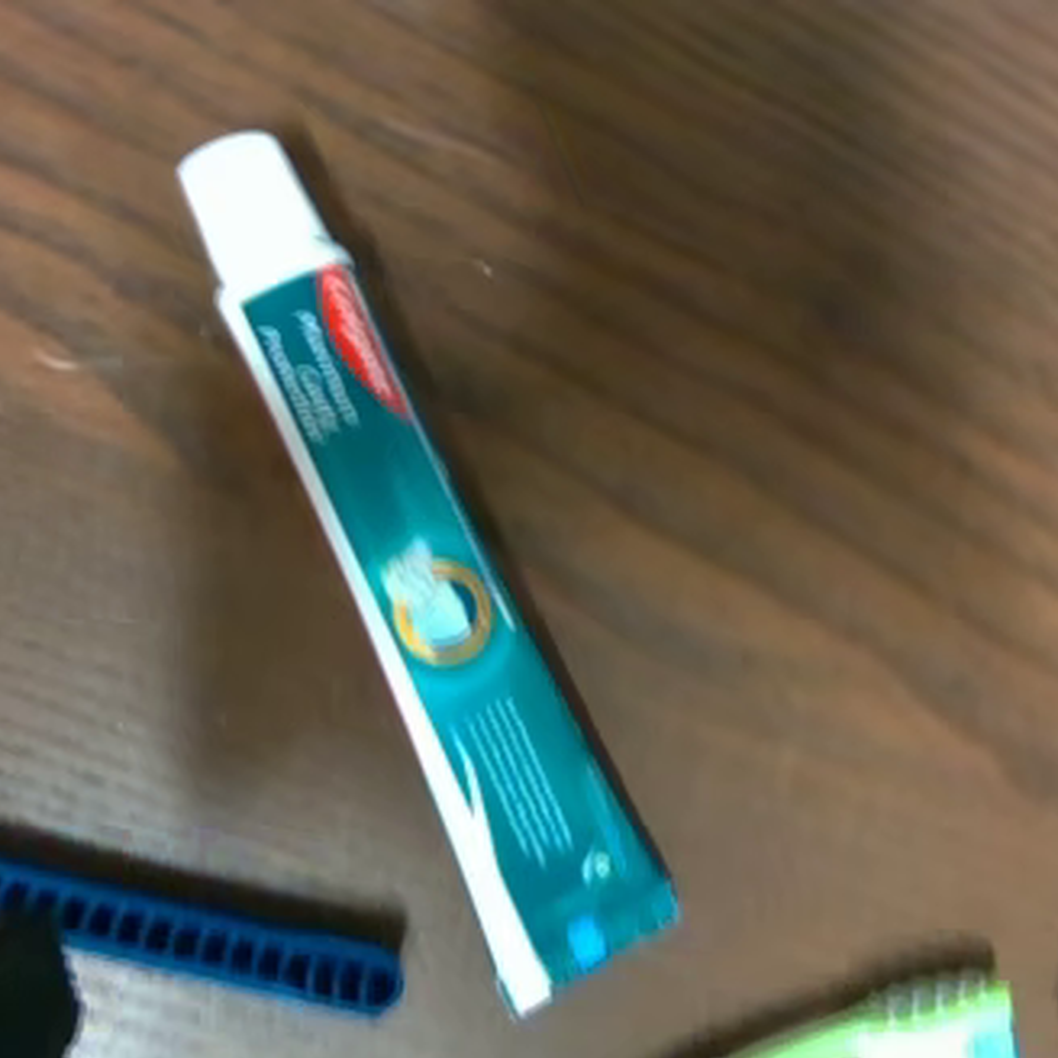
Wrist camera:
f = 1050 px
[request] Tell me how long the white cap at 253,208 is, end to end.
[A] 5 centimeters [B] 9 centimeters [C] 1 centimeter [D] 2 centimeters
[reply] D
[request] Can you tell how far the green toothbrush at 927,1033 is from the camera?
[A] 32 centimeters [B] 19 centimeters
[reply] B
